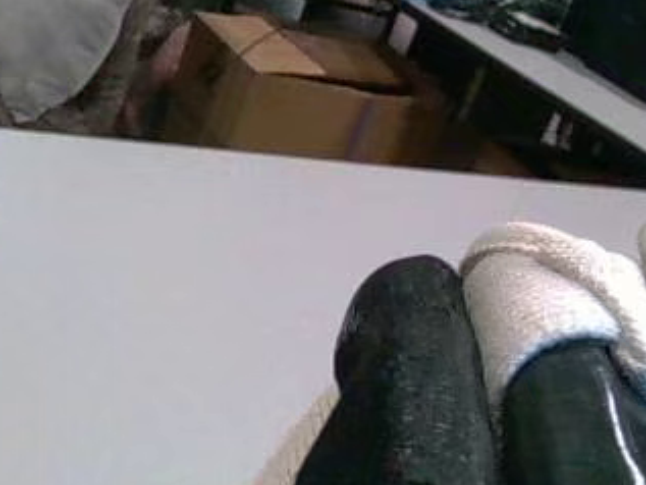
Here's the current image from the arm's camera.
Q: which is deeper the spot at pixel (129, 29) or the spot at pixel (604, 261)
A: the spot at pixel (129, 29)
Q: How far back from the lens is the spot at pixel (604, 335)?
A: 70 millimeters
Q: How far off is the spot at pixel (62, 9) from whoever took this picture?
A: 1221 millimeters
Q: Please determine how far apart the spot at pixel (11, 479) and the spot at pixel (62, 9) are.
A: 1014 millimeters
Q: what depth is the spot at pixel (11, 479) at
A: 340 millimeters
